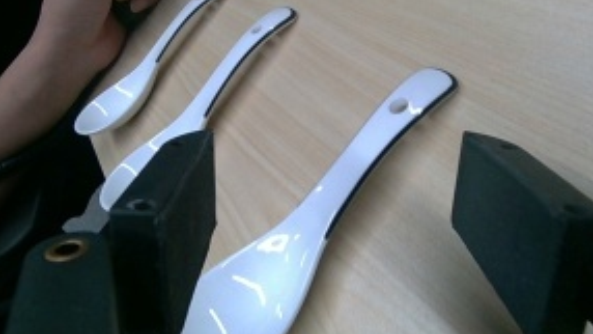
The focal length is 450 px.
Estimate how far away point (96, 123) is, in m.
0.281
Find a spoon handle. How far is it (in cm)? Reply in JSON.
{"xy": [426, 90], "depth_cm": 15.1}
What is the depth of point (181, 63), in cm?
28.4
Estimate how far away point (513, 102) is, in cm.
13.7
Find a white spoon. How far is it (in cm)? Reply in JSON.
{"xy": [280, 19], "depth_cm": 22.3}
